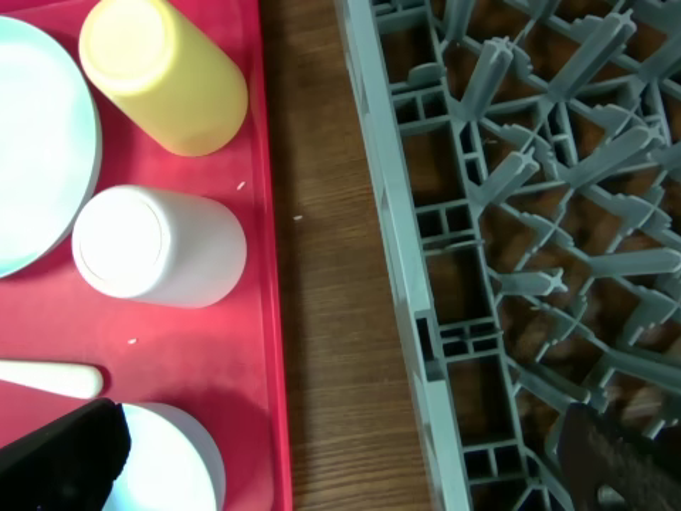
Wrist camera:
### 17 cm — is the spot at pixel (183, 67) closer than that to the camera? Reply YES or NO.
NO

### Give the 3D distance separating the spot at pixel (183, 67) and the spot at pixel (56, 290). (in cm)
Roughly 18.7 cm

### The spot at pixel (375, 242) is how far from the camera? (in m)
Roughly 0.294 m

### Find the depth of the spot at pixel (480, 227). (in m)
Roughly 0.282 m

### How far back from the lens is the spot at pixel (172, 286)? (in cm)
Roughly 23.7 cm

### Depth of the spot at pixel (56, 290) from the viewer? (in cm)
Roughly 31.8 cm

